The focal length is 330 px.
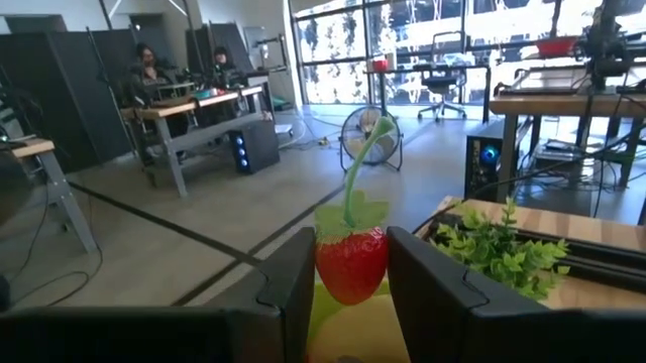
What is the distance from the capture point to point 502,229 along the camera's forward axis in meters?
0.333

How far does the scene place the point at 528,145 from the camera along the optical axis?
2.400 m

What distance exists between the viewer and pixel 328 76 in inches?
201.92

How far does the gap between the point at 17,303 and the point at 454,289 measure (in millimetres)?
2747

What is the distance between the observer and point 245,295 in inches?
2.40

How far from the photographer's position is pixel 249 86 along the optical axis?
362.5 cm

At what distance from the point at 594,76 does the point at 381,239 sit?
1.804 meters

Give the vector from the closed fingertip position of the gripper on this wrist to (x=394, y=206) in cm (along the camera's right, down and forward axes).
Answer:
(49.8, 14.0, 230.1)

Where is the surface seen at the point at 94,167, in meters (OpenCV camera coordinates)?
(-3.084, -0.224, 4.328)

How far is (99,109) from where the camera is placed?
4.177 meters

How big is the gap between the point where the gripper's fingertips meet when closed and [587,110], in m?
1.650

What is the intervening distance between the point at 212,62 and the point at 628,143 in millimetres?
3579

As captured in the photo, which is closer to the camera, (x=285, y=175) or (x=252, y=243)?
(x=252, y=243)

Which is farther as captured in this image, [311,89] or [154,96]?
[311,89]

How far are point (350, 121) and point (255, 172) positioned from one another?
1117 mm

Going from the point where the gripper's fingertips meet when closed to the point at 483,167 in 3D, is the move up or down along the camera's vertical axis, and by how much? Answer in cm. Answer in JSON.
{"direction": "up", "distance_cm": 12.8}

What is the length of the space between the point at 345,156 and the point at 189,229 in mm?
1702

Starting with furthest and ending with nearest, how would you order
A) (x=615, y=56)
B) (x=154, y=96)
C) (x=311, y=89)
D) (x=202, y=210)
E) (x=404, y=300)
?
(x=311, y=89), (x=154, y=96), (x=202, y=210), (x=615, y=56), (x=404, y=300)

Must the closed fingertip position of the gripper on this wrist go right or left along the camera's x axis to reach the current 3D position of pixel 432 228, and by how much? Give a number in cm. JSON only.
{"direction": "right", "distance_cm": 17.8}

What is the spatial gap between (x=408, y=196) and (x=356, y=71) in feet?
9.501

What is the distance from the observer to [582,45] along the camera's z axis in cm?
147.9

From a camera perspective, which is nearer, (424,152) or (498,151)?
(498,151)

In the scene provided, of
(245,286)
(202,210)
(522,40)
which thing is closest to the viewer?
(245,286)

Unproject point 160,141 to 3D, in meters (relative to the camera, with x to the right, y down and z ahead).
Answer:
(-1.504, -0.394, 2.982)

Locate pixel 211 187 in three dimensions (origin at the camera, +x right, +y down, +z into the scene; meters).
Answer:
(-1.121, 0.024, 3.224)

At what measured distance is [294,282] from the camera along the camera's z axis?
0.067m

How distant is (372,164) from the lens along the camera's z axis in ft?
10.370
